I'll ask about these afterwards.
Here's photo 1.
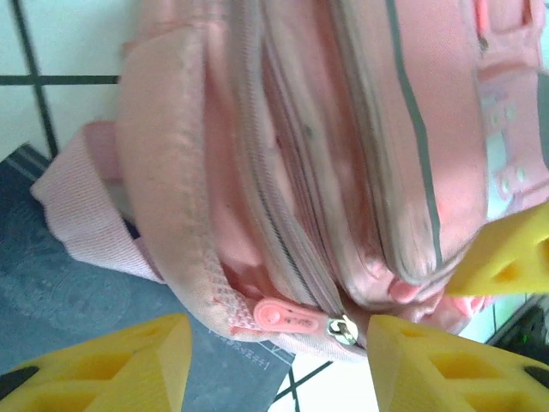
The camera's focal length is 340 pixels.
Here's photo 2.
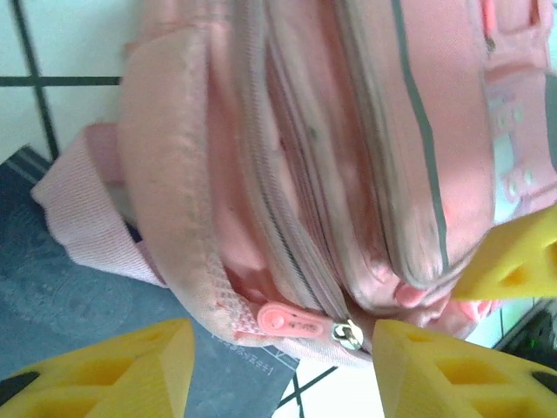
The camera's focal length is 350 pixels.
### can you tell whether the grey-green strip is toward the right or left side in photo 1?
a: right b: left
a

